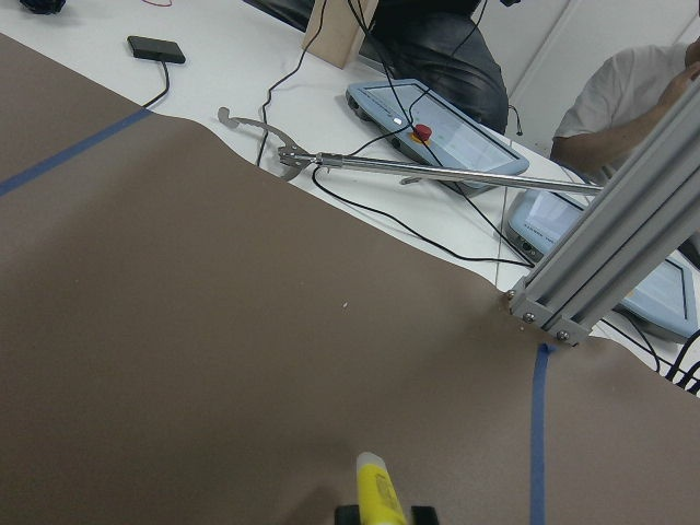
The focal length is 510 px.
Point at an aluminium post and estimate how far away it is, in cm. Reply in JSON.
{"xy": [613, 263], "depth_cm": 38.4}
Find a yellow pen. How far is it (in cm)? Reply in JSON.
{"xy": [380, 492], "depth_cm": 18.0}
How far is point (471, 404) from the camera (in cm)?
35.3
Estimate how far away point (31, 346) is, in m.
0.27
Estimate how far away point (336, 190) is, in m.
0.69
